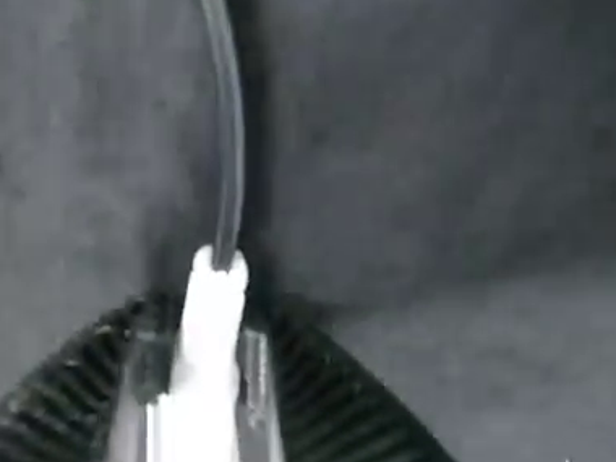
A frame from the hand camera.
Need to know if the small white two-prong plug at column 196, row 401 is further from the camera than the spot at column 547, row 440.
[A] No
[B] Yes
A
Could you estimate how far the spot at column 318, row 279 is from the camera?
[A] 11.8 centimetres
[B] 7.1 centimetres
A
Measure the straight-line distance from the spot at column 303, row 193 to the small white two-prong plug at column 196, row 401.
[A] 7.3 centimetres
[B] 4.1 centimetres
B
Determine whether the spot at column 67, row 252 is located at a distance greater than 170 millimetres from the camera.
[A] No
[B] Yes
A
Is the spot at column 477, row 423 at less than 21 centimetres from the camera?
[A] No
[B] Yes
B
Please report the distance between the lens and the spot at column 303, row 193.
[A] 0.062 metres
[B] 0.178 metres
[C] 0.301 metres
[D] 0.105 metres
D
